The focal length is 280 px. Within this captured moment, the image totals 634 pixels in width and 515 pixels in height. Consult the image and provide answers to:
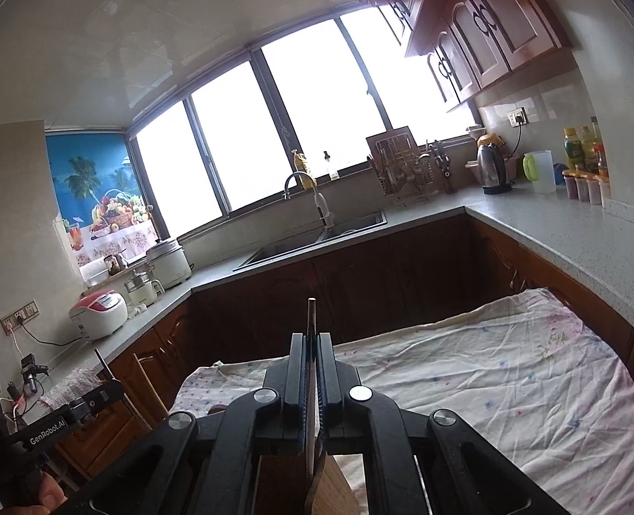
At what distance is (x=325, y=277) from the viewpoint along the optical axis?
1244mm

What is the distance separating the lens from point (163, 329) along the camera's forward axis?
114.5 centimetres

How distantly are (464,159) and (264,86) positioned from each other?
1.445 metres

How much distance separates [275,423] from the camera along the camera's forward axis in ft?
0.225

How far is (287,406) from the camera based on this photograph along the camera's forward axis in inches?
2.86

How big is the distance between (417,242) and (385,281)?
22.6 centimetres

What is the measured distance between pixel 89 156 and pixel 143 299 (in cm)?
129.3

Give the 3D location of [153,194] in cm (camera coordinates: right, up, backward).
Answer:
(-144.4, 57.8, -210.1)

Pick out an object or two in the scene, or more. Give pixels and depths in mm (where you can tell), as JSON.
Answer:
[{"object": "thin flat metal utensil handle", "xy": [311, 321]}, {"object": "wooden block", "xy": [329, 500], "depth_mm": 142}]

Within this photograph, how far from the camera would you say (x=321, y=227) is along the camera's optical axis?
170.9 centimetres

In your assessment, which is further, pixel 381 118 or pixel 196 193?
pixel 196 193

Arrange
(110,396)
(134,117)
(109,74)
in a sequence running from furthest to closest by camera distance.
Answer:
1. (134,117)
2. (109,74)
3. (110,396)

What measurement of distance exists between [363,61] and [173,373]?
86.63 inches

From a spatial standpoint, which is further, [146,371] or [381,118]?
[381,118]

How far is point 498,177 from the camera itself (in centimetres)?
99.0

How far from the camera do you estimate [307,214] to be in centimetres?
175.2

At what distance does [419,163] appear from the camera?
1.354m

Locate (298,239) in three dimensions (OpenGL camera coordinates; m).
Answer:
(-0.110, 0.106, -1.628)
